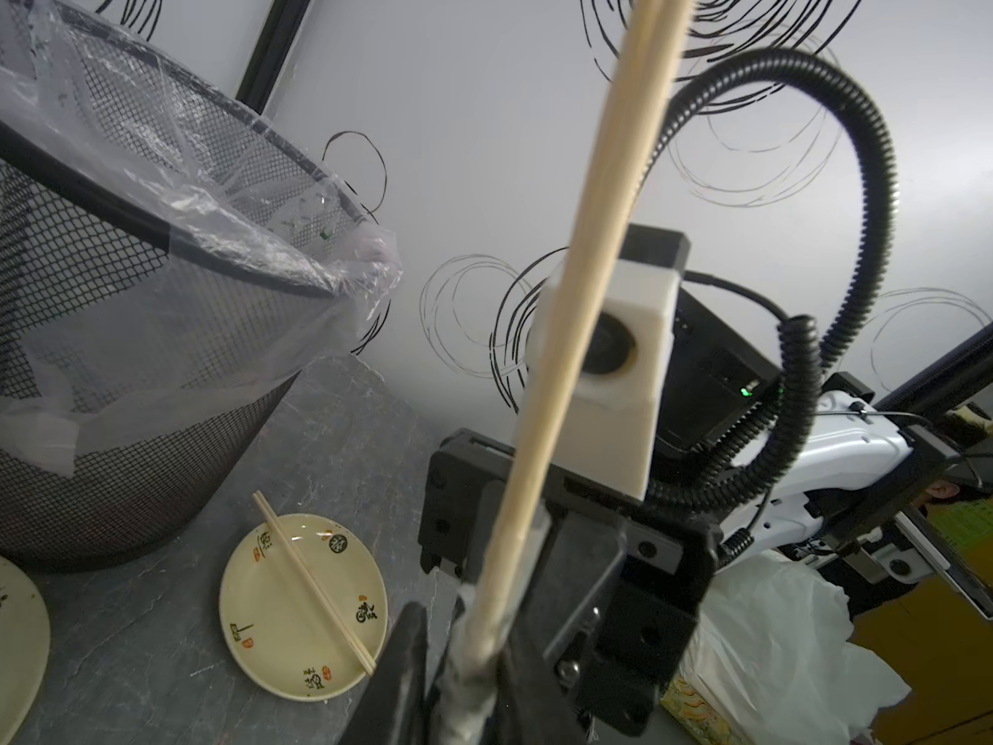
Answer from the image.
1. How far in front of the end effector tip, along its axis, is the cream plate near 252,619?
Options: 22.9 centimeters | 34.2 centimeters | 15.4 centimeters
15.4 centimeters
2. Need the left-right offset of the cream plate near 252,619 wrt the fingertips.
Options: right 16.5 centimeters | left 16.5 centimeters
left 16.5 centimeters
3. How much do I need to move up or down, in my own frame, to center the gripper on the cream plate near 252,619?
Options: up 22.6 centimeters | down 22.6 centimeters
down 22.6 centimeters
